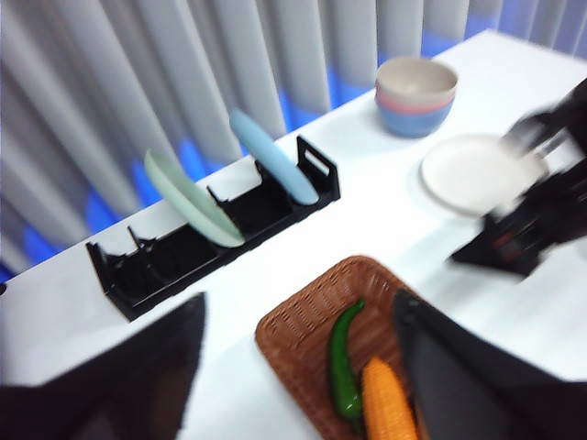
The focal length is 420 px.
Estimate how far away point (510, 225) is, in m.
0.447
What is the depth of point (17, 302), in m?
0.703
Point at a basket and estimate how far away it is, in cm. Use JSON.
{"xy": [292, 335], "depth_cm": 55.9}
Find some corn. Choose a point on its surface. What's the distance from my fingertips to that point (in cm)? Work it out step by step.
Where the fingertips would meet: pixel (300, 304), depth ≈ 13.3 cm
Corn: pixel (388, 412), depth ≈ 44.5 cm
Forward = object depth - fingertip depth = 44.5 - 13.3 = 31.2 cm
Right of the fingertips ≈ 9.3 cm
Down from the fingertips ≈ 17.8 cm
Straight-line distance = √(forward² + right² + down²) = √(31.2² + 9.3² + 17.8²) = 37.1 cm
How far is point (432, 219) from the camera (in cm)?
69.8
